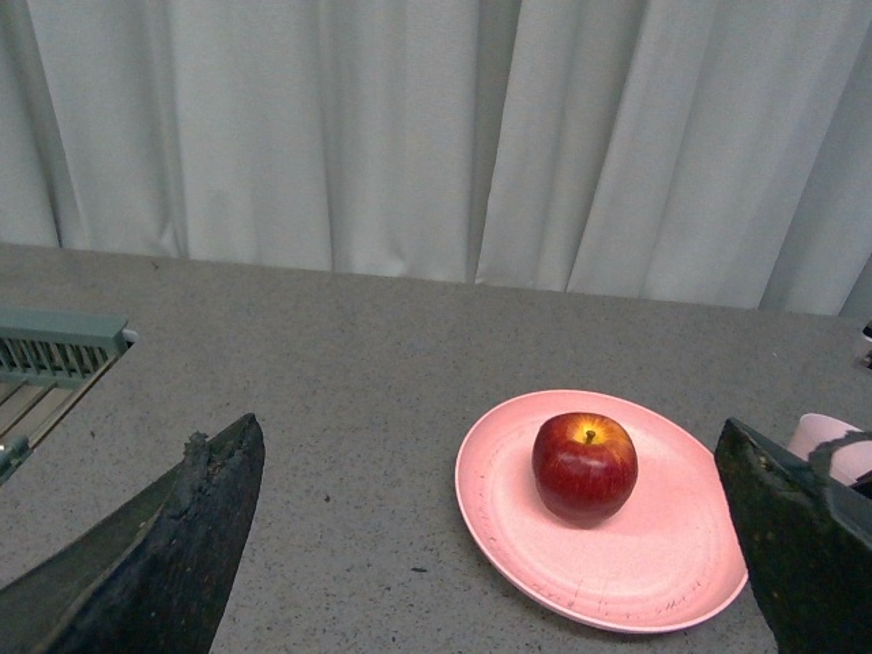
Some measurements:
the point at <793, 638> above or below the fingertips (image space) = below
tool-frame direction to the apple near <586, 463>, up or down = down
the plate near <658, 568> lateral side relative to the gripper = right
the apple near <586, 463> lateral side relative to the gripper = right
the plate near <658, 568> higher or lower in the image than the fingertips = lower
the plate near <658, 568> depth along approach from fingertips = 17.6 cm
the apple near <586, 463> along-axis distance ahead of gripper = 20.7 cm
